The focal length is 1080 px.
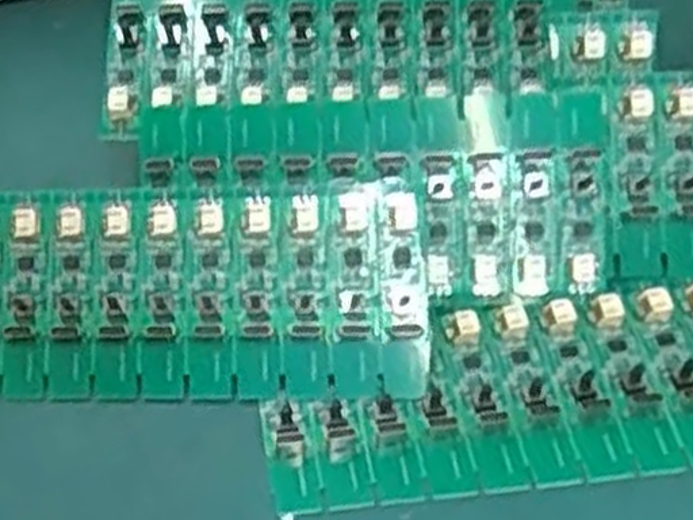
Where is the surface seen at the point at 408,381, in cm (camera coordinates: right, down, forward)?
(1.7, 3.5, 31.5)

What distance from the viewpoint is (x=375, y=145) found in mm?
334

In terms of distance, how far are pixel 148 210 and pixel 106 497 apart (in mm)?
86

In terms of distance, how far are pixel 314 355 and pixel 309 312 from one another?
0.50 inches

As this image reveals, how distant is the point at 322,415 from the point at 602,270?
9.8cm

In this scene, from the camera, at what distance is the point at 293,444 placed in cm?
30.4

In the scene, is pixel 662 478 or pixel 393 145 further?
pixel 393 145

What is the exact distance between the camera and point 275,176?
1.077ft

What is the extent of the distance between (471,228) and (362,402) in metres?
0.065

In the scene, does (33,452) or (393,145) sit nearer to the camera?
(33,452)

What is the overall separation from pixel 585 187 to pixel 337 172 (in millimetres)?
74

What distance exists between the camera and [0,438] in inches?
11.96

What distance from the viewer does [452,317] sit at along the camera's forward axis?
0.328m

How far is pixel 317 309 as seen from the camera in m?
0.317

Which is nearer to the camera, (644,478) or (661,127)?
(644,478)

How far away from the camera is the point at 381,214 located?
323 millimetres

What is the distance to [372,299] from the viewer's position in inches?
12.55

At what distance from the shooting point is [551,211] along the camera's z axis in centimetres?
33.7

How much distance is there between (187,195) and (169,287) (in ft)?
0.094

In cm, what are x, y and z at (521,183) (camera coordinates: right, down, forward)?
(5.1, -2.3, 33.5)

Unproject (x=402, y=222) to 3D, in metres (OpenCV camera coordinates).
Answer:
(0.016, -0.011, 0.323)
